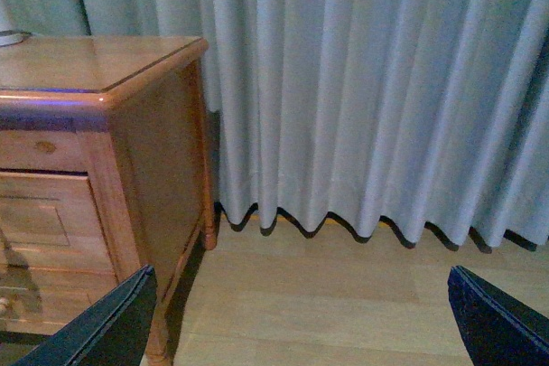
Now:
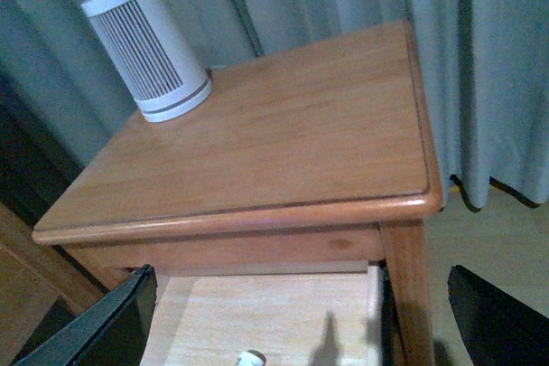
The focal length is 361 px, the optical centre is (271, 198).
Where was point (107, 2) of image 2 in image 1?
out of view
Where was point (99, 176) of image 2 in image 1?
out of view
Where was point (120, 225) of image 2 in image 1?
out of view
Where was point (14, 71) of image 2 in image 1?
out of view
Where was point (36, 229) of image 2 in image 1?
out of view
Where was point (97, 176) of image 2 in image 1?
out of view
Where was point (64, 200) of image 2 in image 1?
out of view
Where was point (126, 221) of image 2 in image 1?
out of view
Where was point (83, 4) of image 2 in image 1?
out of view
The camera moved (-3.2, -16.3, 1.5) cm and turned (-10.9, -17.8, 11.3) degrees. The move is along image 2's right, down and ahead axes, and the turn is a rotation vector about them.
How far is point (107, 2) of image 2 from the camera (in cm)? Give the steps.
In image 1: out of view, so can't triangulate
Depth by eye ≈ 46.2 cm
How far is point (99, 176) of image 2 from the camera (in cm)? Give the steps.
In image 1: out of view, so can't triangulate
Depth by eye ≈ 51.2 cm
